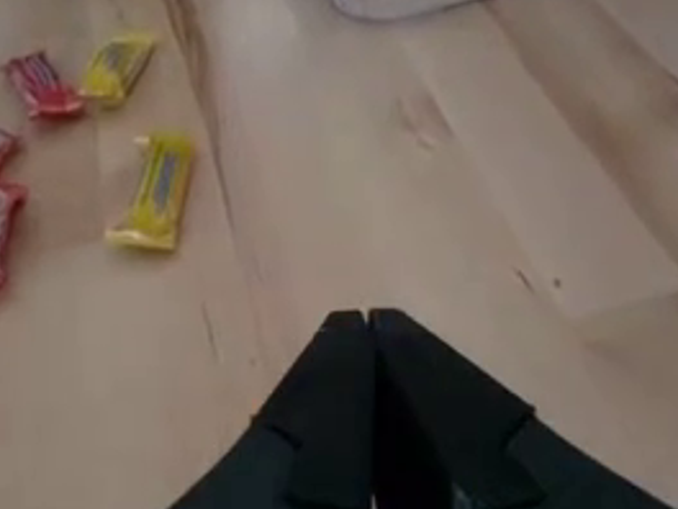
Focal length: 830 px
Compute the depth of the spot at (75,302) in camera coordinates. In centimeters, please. ~28.0 cm.
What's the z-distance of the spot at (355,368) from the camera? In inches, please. ~3.4 in.
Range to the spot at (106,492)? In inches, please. ~9.0 in.
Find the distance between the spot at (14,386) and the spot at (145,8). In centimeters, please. ~23.1 cm.
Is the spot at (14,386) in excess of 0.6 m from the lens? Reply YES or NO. NO.
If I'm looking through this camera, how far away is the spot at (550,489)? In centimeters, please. ~6.4 cm.
